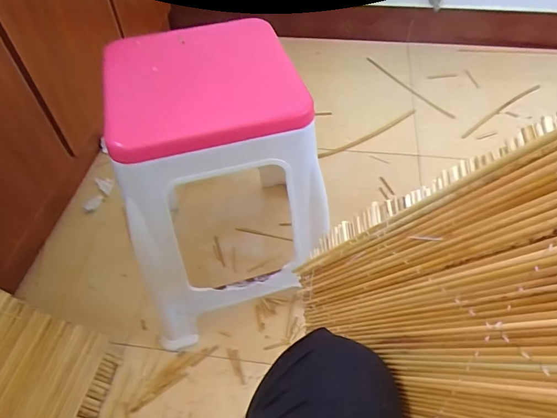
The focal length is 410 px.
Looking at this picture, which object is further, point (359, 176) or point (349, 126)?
point (349, 126)

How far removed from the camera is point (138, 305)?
844 millimetres

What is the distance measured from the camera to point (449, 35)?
1.39 meters

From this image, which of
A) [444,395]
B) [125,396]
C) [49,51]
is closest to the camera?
[444,395]

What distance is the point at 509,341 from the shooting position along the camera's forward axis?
0.806ft

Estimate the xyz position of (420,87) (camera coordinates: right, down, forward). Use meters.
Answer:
(0.437, -0.373, 1.250)

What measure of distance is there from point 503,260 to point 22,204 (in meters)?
0.90

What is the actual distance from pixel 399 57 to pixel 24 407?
1.34m

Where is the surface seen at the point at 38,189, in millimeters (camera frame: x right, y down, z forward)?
(-516, -41, 872)

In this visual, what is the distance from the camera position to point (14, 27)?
78.8 cm

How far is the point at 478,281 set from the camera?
0.27m

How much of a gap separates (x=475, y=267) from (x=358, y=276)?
157mm

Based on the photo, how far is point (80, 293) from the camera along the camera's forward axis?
0.83 metres

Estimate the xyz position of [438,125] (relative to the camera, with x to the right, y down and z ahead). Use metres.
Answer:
(0.451, -0.235, 1.142)

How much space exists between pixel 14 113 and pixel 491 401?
90.6cm

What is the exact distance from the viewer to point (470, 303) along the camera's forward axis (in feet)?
0.92

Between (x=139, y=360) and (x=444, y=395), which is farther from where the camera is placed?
(x=139, y=360)

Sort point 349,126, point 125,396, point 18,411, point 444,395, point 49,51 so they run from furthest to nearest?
point 349,126 → point 49,51 → point 125,396 → point 18,411 → point 444,395

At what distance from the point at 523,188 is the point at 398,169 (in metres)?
0.82

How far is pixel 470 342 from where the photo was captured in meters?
0.28

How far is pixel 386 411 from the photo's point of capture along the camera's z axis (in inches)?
12.47

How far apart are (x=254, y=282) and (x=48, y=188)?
536mm

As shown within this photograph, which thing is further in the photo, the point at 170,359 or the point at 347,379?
the point at 170,359
